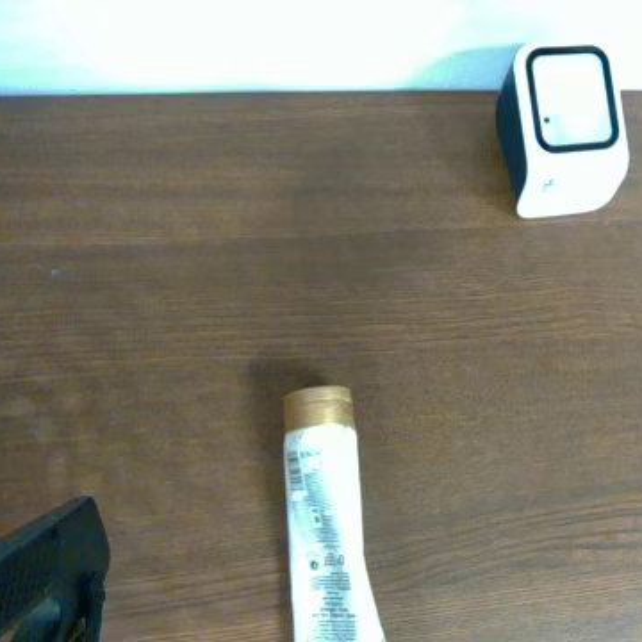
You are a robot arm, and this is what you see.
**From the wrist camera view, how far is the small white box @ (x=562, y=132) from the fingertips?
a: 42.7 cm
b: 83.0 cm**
a: 42.7 cm

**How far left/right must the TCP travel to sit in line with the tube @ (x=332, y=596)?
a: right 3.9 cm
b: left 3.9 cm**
b: left 3.9 cm

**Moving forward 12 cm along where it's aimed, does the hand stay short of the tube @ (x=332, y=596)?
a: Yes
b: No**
a: Yes

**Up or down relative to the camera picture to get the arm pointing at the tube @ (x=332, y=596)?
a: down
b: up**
a: down

